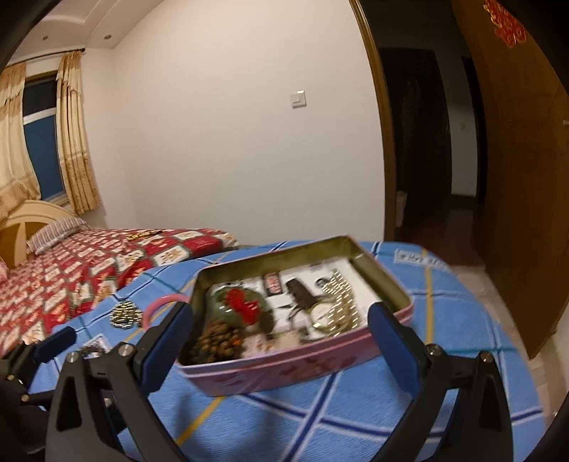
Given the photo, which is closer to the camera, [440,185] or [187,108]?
[187,108]

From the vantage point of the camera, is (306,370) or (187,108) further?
(187,108)

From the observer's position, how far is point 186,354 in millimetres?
163

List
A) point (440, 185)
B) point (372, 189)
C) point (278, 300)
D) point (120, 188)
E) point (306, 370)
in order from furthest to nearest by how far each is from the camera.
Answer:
1. point (440, 185)
2. point (120, 188)
3. point (372, 189)
4. point (278, 300)
5. point (306, 370)

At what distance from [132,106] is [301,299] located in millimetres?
2323

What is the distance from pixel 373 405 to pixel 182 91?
1855mm

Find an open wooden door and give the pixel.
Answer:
(515, 213)

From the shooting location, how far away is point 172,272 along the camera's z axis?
33.8 cm

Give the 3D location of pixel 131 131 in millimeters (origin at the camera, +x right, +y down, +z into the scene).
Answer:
(-1441, -1096, 1574)

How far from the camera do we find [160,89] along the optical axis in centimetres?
127.3

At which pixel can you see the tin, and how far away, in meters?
(284, 369), 0.143 meters

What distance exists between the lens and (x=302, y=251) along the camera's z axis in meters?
0.280

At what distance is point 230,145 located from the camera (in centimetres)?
132.0

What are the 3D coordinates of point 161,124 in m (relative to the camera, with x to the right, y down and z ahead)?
(-0.957, -0.978, 1.423)

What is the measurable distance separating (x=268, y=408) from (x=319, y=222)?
1264 mm

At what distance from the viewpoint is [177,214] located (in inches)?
70.19

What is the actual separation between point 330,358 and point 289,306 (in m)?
0.099

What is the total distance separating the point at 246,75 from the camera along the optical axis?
1.054m

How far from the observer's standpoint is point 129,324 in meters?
0.238
